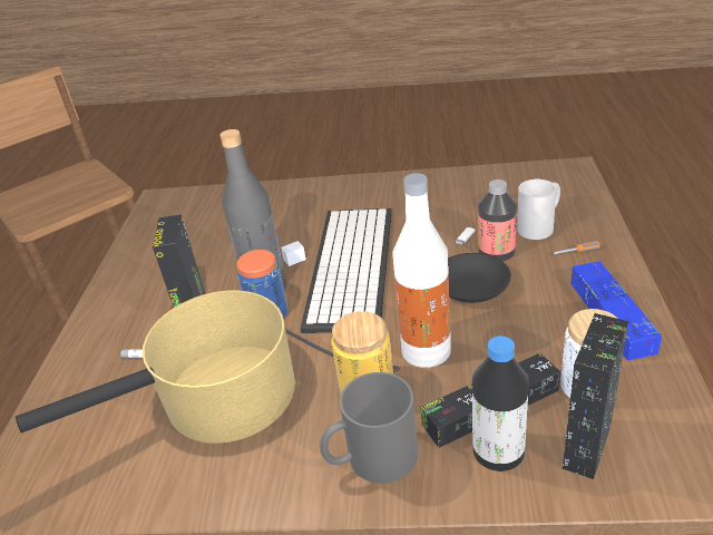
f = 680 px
The direct distance between the block near (293, 253) and the box near (594, 394) works out to 654 millimetres.
The mug near (377, 444) and the surface at (580, 299) are 474 millimetres apart.
The range from the camera to the box near (594, 394) is 759 millimetres.
Between the block near (293, 253) and the mug near (377, 444), the one lying at greater depth is the block.
Measured point to point, the surface at (220, 474) and the surface at (299, 339) are 266 millimetres apart.
In this image, the depth of the surface at (580, 299) is roughly 1111 millimetres.
The nearer to the camera, of the surface at (299, 339) and the surface at (525, 487), is the surface at (525, 487).
From the lens, the surface at (220, 474) is about 908 millimetres away.
